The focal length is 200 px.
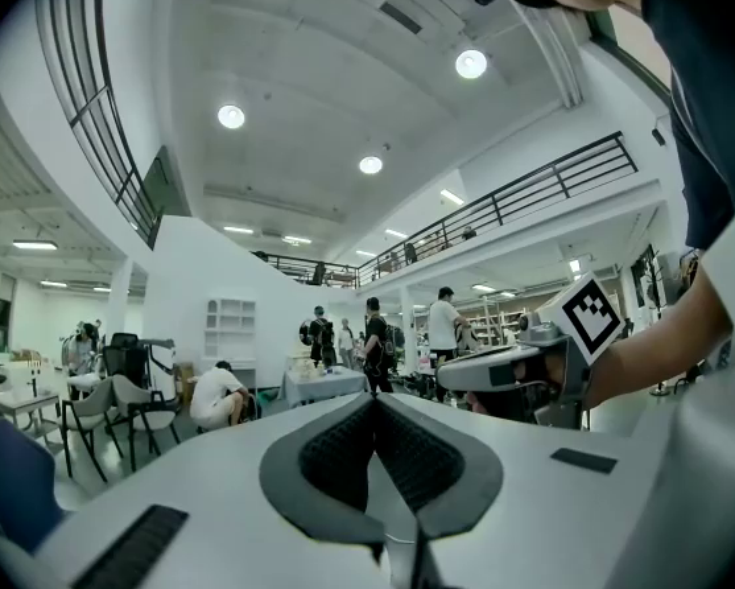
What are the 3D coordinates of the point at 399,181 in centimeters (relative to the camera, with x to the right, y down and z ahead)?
(120.0, -434.7, 703.7)

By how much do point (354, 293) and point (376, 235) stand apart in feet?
13.417

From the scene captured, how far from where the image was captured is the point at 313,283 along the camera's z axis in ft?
26.287

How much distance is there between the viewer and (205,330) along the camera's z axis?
364.0 cm

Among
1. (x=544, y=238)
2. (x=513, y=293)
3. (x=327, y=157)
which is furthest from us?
(x=513, y=293)

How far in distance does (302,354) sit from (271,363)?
0.851 m

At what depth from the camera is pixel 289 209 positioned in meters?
8.312

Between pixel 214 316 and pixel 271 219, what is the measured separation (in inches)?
261.01

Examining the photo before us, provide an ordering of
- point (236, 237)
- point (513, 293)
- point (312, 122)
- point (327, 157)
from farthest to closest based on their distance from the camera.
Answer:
point (236, 237) → point (513, 293) → point (327, 157) → point (312, 122)

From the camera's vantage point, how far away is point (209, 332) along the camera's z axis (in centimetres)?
370.2

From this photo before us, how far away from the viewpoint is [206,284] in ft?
12.659

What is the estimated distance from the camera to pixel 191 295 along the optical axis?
361.9cm

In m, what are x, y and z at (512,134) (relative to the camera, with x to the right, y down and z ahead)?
(3.793, -4.256, 3.691)

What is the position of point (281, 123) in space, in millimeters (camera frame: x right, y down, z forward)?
(-2537, -5019, 4562)

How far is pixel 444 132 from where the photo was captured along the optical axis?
195.03 inches

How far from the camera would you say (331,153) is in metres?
5.864

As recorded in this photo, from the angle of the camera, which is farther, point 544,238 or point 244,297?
point 244,297

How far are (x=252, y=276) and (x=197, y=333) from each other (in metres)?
1.855

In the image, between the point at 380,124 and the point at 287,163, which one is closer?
the point at 380,124

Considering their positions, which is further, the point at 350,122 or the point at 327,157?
the point at 327,157

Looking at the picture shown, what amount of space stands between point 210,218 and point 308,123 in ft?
22.788

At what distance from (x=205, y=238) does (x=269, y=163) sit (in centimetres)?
380.9

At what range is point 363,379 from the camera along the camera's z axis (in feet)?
7.147
